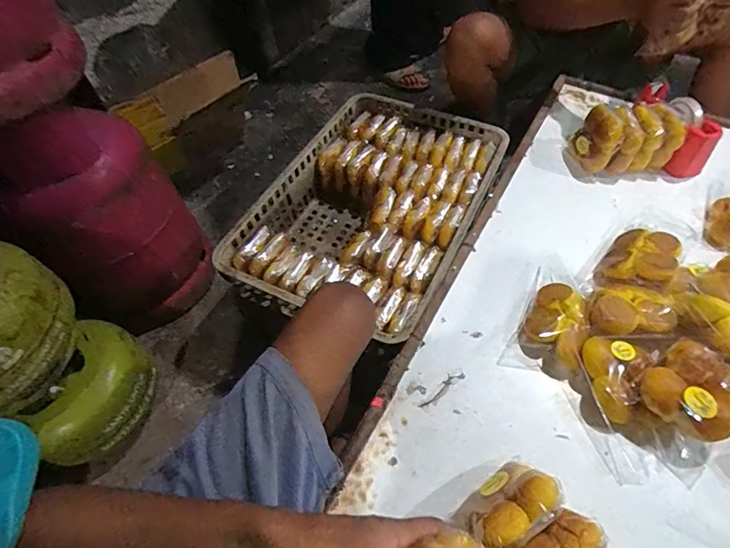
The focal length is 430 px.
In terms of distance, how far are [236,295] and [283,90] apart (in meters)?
0.879

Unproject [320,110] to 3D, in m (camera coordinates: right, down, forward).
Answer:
(-0.163, -0.614, 1.596)

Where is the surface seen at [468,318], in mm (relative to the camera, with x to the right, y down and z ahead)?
(172, 72, 702)

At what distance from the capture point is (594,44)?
1.058m

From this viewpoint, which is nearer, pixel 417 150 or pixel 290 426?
pixel 290 426

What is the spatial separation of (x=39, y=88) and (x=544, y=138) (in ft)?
3.011

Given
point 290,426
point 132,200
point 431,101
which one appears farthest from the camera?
point 431,101

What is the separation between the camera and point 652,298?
64.6 centimetres

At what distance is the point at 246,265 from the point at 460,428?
50.0cm

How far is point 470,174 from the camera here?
37.23 inches

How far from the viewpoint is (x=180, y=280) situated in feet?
3.396

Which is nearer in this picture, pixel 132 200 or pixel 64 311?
pixel 64 311

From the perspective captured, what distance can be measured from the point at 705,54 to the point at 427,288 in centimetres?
88.4

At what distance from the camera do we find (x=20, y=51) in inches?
22.56

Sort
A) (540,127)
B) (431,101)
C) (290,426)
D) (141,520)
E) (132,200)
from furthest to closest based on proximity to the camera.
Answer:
1. (431,101)
2. (540,127)
3. (132,200)
4. (290,426)
5. (141,520)

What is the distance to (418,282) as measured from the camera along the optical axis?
789 mm

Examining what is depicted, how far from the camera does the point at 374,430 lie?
2.029ft

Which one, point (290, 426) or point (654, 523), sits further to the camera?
point (654, 523)

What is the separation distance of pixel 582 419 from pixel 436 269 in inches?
13.21

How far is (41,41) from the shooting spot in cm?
57.2

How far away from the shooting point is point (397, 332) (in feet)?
2.350

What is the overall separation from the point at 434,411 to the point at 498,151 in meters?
0.615

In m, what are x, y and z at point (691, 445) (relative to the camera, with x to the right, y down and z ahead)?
(0.441, 0.231, 0.566)
